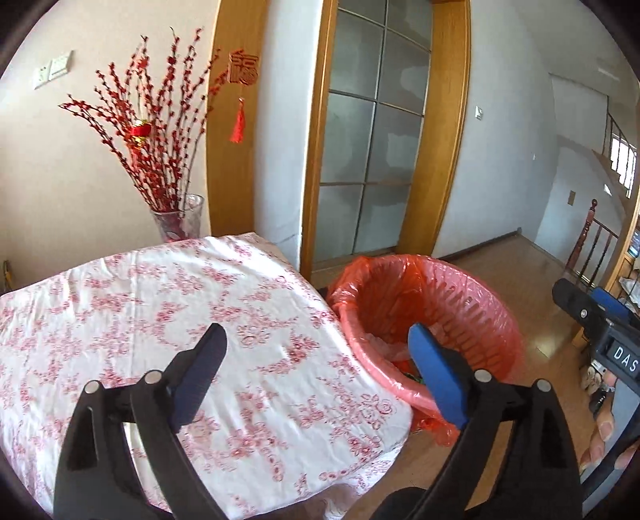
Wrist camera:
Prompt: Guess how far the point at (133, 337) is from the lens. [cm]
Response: 22.0 centimeters

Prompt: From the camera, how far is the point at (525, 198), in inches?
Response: 95.3 inches

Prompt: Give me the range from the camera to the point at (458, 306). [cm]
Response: 40.1 centimeters

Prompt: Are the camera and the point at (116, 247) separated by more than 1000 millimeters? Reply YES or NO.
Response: NO

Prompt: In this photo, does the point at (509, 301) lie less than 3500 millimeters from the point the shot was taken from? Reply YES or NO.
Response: YES

